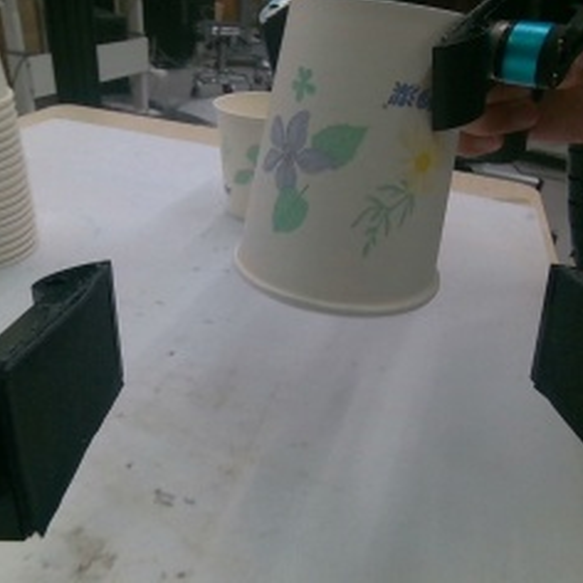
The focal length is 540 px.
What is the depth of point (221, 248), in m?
0.36
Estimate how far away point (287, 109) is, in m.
0.15
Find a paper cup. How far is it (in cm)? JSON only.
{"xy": [347, 213], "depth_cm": 14.5}
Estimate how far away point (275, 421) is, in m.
0.24
